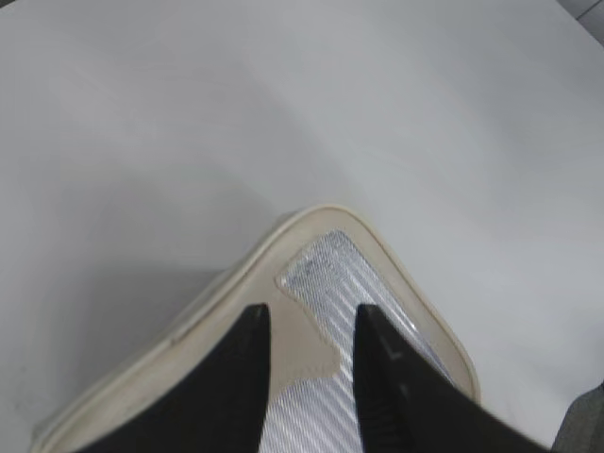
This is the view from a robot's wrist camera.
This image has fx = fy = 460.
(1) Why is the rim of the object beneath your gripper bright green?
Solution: The rim isn't green; it's beige.
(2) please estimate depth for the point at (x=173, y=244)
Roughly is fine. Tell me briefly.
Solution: Close to 342 millimeters.
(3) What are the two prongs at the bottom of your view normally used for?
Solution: Gripping and picking things up
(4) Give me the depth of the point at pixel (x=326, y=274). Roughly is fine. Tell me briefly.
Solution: The point at pixel (x=326, y=274) sits about 227 millimeters away.
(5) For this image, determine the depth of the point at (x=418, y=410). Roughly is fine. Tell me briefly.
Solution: About 73 millimeters.
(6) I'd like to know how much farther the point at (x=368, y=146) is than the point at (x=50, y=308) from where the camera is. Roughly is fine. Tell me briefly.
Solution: Around 122 millimeters deeper.
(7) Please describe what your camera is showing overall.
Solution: I see a plain, pale grey surface with a beige, round-cornered object on it, which has a grey area with fine stripes inside its rim. My two dark gripper fingers reach over it from the bottom of the view. Parts of other things show at the right edge, but they are too cut off to identify.
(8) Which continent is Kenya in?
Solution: Africa
